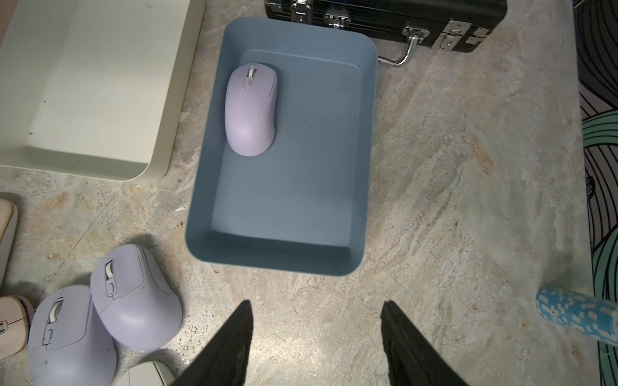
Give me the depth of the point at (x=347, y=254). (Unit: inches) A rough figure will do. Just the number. 10
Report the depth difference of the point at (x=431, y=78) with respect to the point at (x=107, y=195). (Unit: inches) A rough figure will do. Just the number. 2
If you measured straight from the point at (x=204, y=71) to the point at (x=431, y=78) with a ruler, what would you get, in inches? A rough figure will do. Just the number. 13
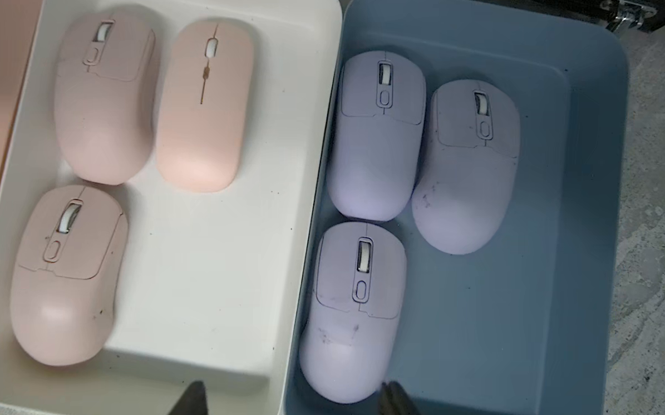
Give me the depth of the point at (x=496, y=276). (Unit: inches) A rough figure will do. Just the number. 11
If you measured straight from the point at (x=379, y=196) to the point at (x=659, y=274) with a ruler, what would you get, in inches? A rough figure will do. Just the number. 9
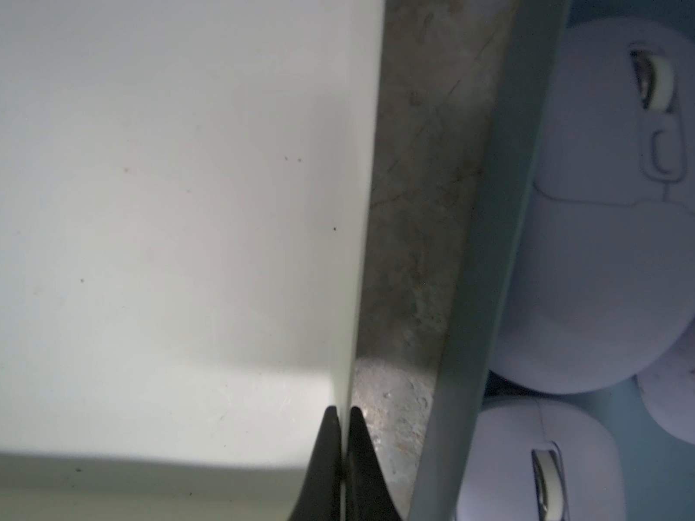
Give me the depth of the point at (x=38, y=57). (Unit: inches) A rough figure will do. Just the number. 4
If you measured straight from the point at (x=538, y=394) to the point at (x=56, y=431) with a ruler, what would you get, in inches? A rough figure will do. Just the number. 7
